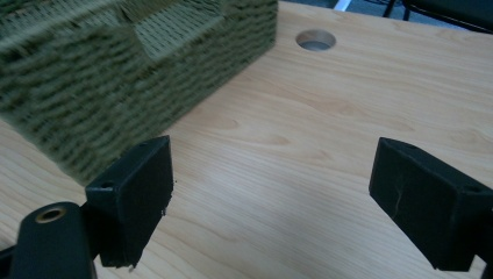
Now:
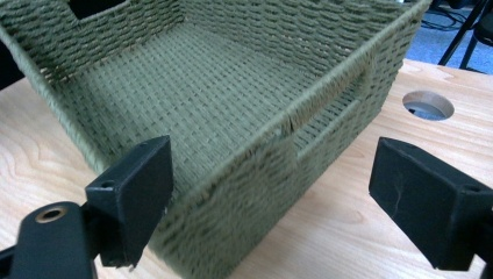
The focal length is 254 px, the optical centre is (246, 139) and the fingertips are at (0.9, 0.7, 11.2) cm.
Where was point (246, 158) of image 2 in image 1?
[68, 28]
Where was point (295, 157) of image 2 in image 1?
[148, 53]
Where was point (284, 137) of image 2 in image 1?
[119, 23]
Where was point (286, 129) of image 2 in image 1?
[118, 15]
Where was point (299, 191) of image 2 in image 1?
[180, 103]
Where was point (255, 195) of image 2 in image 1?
[105, 81]
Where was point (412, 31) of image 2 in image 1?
out of view
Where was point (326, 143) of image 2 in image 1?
[193, 54]
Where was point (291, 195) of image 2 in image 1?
[167, 103]
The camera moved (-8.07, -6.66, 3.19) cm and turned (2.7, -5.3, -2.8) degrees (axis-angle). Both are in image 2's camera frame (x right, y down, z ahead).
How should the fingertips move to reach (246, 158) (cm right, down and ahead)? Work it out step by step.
Same point in image 1: (68, 28)
Lens distortion: small
With the camera's turn undone = (68, 28) rotated by (-2.7, 5.3, 2.8) degrees = (109, 40)
Parallax in x = 109 - 246 = -137 px
Pixels from centre = 109 - 246 = -137 px
Depth = (focal length * move right - pixels from centre * move ahead) / parallax = (254 * (-8.07) - (-137) * 3.19) / (-137) = (-2049.78 - (-437.03)) / (-137) = -1612.75 / (-137) = 11.8 cm
Right of the camera = (x - centre x) * depth / focal length = (246 - 246) * 11.8 / 254 = 0.0 cm
Down from the camera = (y - centre y) * depth / focal length = (158 - 139) * 11.8 / 254 = 0.9 cm
From the fingertips = (right, down, depth) - fingertips = (0.0, 0.9, 11.8) - (0.9, 0.7, 11.2) = (-0.9, 0.2, 0.6) cm
Between the fingers? yes
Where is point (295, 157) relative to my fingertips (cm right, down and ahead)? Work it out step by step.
Same point in image 1: (148, 53)
Lens distortion: small
With the camera's turn undone = (148, 53) rotated by (-2.7, 5.3, 2.8) degrees = (179, 65)
Parallax in x = 179 - 295 = -116 px
Pixels from centre = 179 - 246 = -67 px
Depth = (focal length * move right - pixels from centre * move ahead) / parallax = (254 * (-8.07) - (-67) * 3.19) / (-116) = (-2049.78 - (-213.73)) / (-116) = -1836.05 / (-116) = 15.8 cm
Right of the camera = (x - centre x) * depth / focal length = (295 - 246) * 15.8 / 254 = 3.0 cm
Down from the camera = (y - centre y) * depth / focal length = (157 - 139) * 15.8 / 254 = 1.1 cm
From the fingertips = (right, down, depth) - fingertips = (3.0, 1.1, 15.8) - (0.9, 0.7, 11.2) = (2.1, 0.4, 4.6) cm
Between the fingers? no
